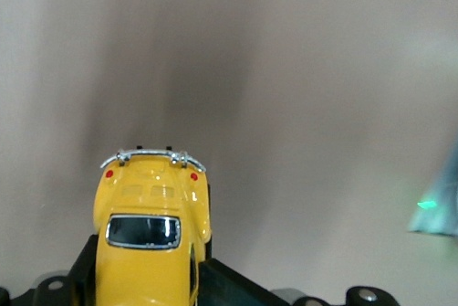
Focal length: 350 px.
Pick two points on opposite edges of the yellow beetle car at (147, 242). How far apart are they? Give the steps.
Physical size ≈ 4.5 cm
Opposite edges: (98, 242), (209, 242)
Size in pixels = 209 − 98 = 111 px
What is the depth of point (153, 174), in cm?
14.0
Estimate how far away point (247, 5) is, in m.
0.227
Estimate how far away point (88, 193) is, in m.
0.234
